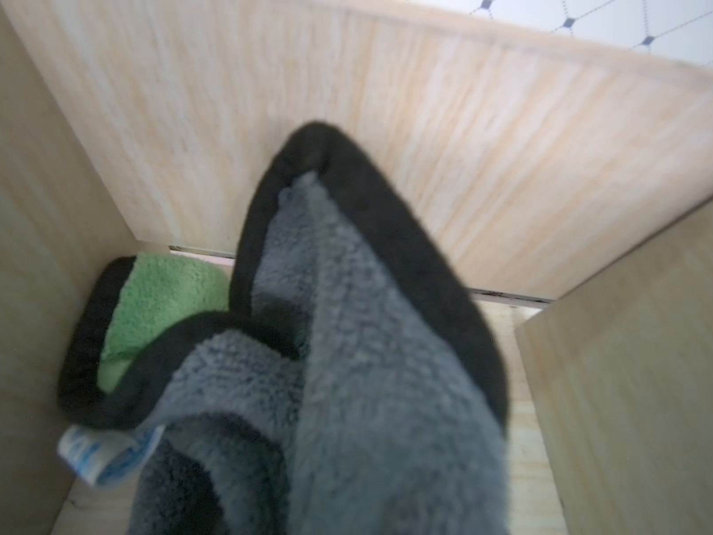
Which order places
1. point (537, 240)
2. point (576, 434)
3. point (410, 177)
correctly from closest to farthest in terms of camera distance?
1. point (410, 177)
2. point (537, 240)
3. point (576, 434)

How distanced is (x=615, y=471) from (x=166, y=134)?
0.185m

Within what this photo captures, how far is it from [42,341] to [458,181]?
0.123 meters

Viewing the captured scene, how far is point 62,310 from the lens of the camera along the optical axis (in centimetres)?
8.1

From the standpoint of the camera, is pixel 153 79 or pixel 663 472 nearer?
pixel 153 79

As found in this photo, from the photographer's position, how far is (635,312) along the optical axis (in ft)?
0.361

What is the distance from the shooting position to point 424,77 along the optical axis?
0.222ft

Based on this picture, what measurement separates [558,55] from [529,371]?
140 mm

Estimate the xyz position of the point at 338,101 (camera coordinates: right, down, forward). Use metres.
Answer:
(-0.005, -0.038, 0.072)

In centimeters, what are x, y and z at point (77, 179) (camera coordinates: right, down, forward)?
(-8.1, -2.4, 8.1)

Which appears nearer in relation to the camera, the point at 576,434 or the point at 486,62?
the point at 486,62

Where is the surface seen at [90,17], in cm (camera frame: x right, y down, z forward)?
(-5.8, -5.1, 6.0)

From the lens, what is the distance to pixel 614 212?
0.097 m

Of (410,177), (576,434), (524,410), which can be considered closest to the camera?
(410,177)

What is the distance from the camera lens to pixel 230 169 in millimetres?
89

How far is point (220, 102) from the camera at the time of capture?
0.239 ft

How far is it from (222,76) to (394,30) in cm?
4.0

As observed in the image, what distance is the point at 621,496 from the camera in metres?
0.114

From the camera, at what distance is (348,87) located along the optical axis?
0.070 meters

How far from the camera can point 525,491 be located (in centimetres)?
13.9

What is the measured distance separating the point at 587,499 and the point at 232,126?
0.181 meters

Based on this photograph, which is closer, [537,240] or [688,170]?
[688,170]

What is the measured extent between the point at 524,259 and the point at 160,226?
14.0 cm
